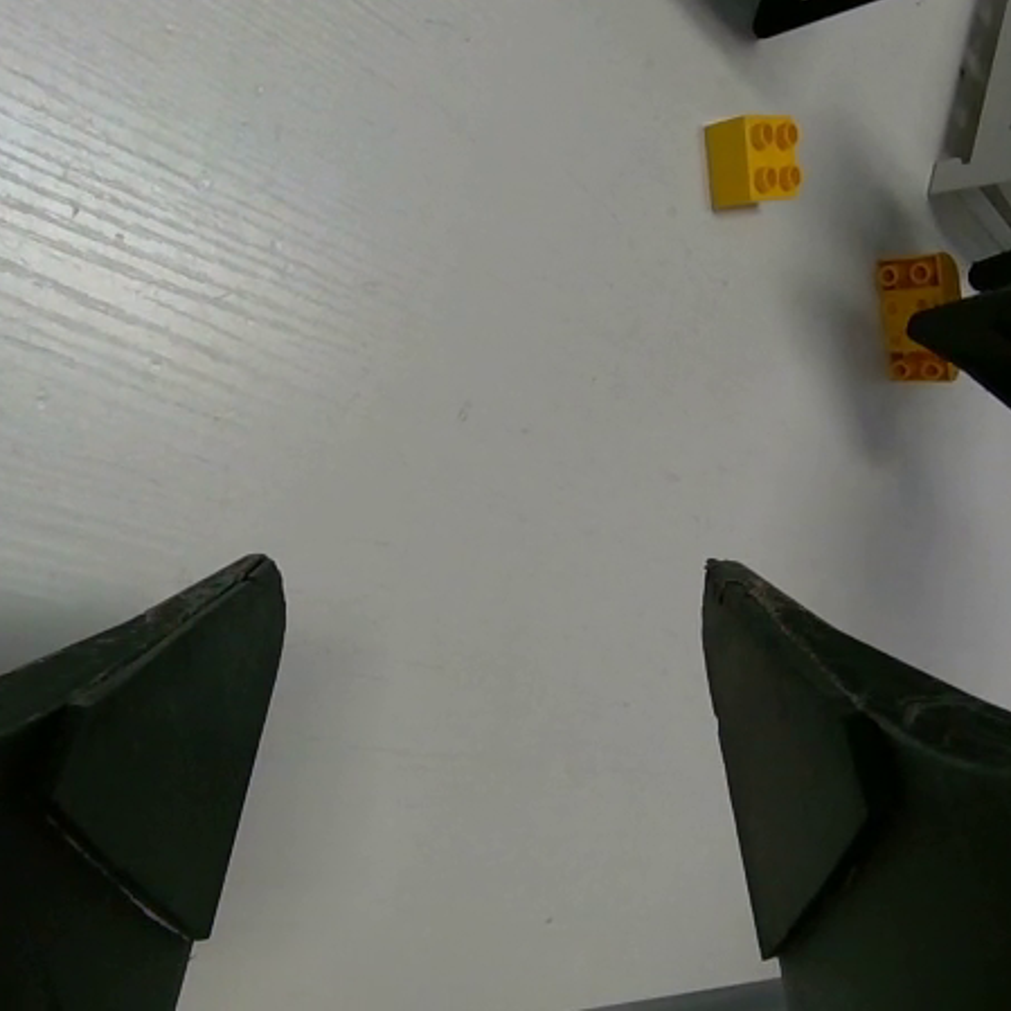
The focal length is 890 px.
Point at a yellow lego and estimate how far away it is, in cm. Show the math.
Location: (750, 149)
Opposite edges: (707, 165), (795, 156)
Apparent span = √((795 - 707)² + (165 - 156)²) = 88 px
Real span ≈ 3.6 cm
Depth = focal length × real span / apparent span = 890 × 3.6 / 88 = 36.4 cm
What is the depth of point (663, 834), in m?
0.362
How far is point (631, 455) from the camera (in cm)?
33.3
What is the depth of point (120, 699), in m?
0.091
